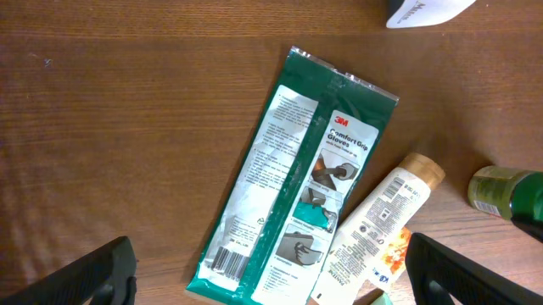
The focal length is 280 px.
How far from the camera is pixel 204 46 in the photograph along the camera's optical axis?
0.312m

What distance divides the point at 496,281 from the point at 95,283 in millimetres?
104

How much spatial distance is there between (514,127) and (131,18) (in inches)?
20.23

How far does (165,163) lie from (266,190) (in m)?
0.118

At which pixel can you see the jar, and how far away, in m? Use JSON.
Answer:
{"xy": [497, 191], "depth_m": 0.329}

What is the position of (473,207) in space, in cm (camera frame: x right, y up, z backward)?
(27.7, -7.5, -37.4)

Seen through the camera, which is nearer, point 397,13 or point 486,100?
point 397,13

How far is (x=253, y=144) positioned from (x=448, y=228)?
293 mm

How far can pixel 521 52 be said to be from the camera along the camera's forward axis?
0.380 m

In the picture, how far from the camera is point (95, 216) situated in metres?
0.303

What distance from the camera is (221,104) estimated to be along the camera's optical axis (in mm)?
317

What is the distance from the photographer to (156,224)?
1.029ft

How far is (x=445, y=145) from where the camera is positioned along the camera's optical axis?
0.367 m

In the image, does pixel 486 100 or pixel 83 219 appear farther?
pixel 486 100

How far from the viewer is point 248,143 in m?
0.325

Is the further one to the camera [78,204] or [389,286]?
[389,286]

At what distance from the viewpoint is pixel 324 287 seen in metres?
0.319

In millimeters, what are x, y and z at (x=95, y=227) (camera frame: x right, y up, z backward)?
(-197, -83, -304)
